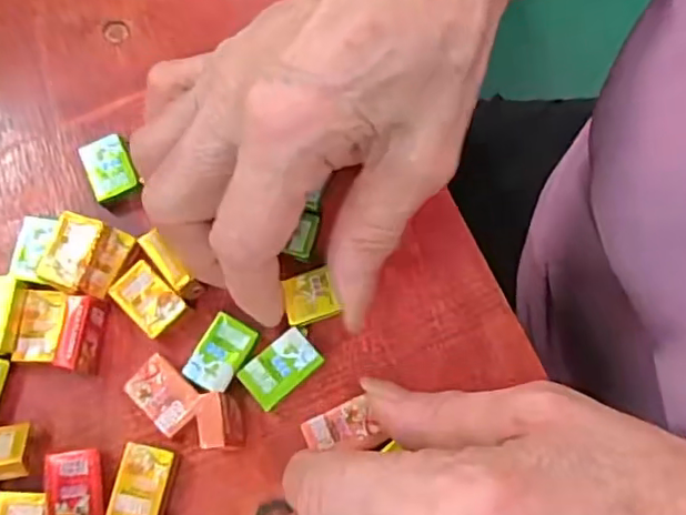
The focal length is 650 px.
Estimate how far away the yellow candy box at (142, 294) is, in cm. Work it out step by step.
Edge pixels: (122, 274), (171, 323)
Real size ≈ 2.4 cm
Apparent size = sqrt((171 - 122)^2 + (323 - 274)^2) = 69 px
Distance from the camera = focal length * real size / apparent size = 650 * 2.4 / 69 = 22.6 cm
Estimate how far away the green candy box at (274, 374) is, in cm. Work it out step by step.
Edge pixels: (250, 394), (311, 342)
Real size ≈ 2.7 cm
Apparent size = sqrt((311 - 250)^2 + (394 - 342)^2) = 80 px
Distance from the camera = focal length * real size / apparent size = 650 * 2.7 / 80 = 21.9 cm
